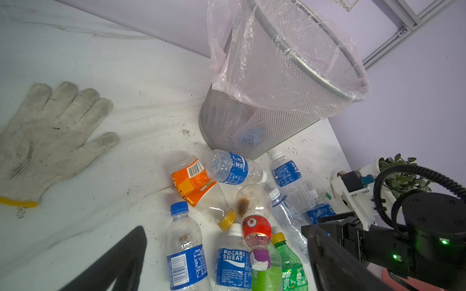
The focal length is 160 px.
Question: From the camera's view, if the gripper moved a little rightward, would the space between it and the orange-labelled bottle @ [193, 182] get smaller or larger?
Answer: Larger

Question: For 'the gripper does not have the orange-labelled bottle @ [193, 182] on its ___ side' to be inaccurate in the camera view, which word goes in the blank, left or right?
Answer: Left

